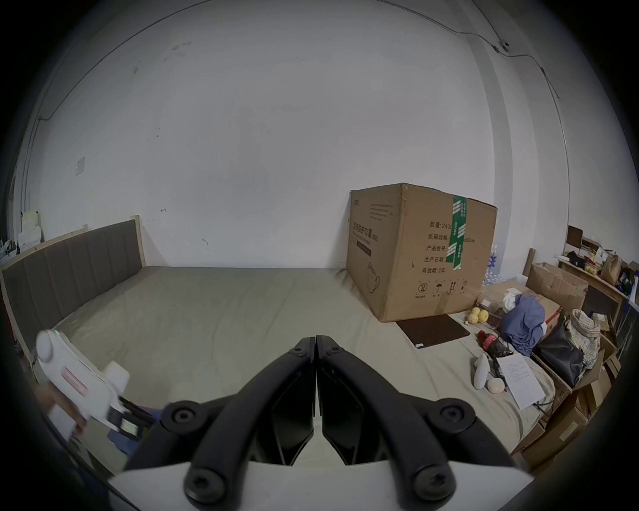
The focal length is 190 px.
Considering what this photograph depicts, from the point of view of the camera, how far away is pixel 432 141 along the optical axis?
104.0 centimetres

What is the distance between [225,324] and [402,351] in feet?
1.93

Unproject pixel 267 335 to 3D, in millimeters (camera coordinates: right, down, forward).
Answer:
(-165, 253, 557)

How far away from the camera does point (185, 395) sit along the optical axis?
0.951 ft

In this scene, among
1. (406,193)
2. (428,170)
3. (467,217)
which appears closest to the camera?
(406,193)

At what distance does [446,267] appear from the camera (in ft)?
2.01

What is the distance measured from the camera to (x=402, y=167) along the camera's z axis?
1086 mm

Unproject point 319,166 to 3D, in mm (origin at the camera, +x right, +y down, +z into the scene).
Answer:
(1, -527, 1040)

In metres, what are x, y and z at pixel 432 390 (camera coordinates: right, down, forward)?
(0.287, 0.341, 0.342)

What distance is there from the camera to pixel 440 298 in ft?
2.14

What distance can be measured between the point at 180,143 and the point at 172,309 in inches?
40.54

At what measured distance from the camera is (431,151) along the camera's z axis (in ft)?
3.49

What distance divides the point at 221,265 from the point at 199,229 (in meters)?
0.28

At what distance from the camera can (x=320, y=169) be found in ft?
3.43

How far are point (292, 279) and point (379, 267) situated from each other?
487 mm

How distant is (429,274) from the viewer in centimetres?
61.4

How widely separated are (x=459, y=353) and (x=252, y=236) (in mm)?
1173

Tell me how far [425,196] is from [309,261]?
32.01 inches

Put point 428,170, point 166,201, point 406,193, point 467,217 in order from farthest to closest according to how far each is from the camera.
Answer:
point 428,170 → point 166,201 → point 467,217 → point 406,193

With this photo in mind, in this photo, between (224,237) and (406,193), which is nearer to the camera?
(406,193)

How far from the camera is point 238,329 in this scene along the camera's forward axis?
563 millimetres

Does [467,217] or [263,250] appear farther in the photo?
[263,250]
